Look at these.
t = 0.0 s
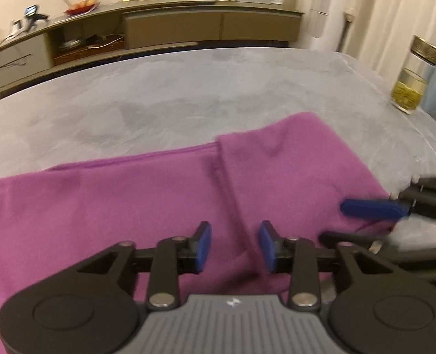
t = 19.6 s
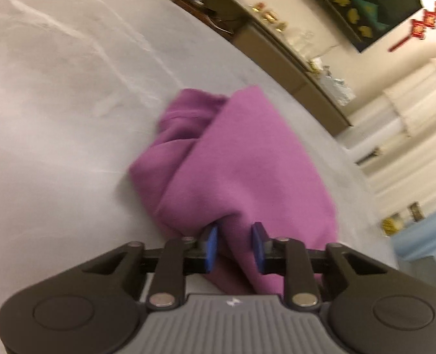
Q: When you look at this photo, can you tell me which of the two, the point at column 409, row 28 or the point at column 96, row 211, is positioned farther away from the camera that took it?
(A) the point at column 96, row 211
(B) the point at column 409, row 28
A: (B) the point at column 409, row 28
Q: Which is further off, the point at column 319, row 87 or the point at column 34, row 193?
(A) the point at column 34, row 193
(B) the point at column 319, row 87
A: (B) the point at column 319, row 87
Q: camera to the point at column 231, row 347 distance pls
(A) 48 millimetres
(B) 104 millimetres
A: (A) 48 millimetres
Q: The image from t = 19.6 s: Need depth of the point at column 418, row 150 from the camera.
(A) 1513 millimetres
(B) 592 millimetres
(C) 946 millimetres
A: (A) 1513 millimetres
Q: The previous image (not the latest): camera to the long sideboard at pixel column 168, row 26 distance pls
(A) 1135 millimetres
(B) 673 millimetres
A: (A) 1135 millimetres
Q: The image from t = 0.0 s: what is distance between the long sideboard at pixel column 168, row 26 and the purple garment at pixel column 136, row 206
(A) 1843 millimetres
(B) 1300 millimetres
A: (B) 1300 millimetres
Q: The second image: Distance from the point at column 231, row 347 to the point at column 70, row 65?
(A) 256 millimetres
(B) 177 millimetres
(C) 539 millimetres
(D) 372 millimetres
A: (A) 256 millimetres
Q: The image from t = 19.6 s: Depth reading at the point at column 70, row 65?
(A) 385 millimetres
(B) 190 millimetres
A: (B) 190 millimetres
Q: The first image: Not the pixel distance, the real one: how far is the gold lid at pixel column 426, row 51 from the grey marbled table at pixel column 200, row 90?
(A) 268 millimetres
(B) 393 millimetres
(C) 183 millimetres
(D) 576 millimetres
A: (B) 393 millimetres
